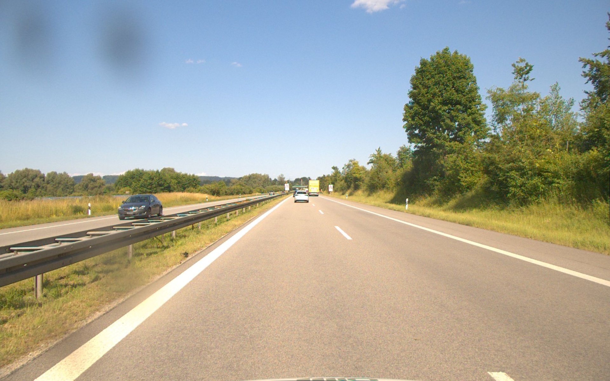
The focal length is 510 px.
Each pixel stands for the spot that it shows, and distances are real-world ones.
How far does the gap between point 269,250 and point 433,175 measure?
37807 mm

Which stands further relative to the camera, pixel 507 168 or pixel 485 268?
pixel 507 168

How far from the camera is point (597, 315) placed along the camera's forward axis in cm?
634

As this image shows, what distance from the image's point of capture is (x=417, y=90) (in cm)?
4586

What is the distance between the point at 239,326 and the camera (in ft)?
18.9

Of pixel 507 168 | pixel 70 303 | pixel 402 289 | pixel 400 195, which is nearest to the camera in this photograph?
pixel 70 303

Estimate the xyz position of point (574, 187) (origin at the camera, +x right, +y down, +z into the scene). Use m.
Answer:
(12.18, 0.02, 23.58)

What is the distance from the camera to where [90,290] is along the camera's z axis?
7.46 meters

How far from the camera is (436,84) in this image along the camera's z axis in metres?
45.2

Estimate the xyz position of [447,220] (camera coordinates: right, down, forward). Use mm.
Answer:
(6987, 1621, 26009)

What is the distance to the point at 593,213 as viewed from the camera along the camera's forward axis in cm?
2080

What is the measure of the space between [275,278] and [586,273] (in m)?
5.83

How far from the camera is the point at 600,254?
41.5 ft

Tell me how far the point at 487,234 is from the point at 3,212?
32.6m

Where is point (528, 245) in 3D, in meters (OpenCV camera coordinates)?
(6.20, 1.57, 14.59)

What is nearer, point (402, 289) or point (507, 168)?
point (402, 289)

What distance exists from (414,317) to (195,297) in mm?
2998

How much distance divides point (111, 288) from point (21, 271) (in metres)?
1.70

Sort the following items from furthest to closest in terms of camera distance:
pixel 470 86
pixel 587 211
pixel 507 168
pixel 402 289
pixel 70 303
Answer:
pixel 470 86 > pixel 507 168 > pixel 587 211 > pixel 402 289 > pixel 70 303

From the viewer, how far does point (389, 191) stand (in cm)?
6934

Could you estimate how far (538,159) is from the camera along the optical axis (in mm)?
26896

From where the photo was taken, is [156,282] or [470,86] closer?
[156,282]

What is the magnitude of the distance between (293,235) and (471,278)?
8963 millimetres
